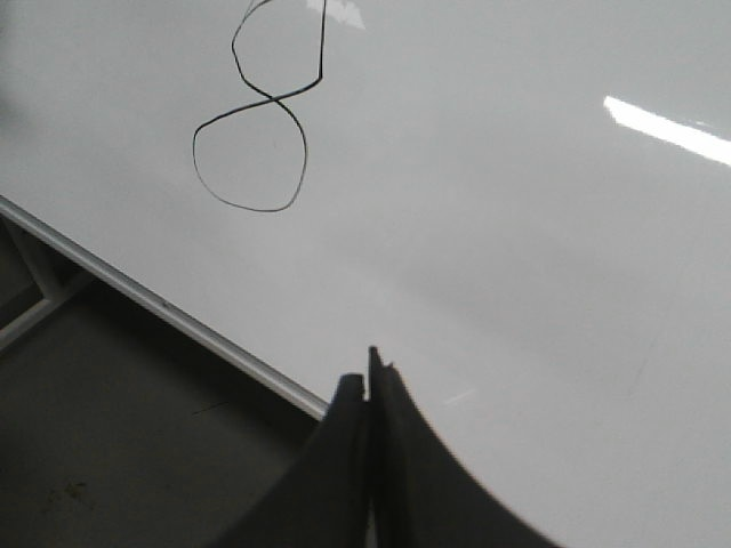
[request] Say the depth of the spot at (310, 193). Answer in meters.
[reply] Around 0.433m.
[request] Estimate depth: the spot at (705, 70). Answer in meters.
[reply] The depth is 0.309m.
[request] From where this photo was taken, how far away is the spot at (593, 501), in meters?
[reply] Its depth is about 0.382m.
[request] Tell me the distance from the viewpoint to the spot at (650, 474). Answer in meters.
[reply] Depth: 0.361m.
